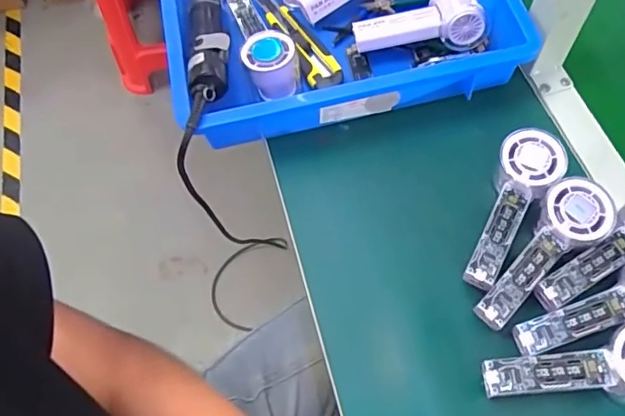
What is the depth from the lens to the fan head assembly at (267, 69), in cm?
55.9
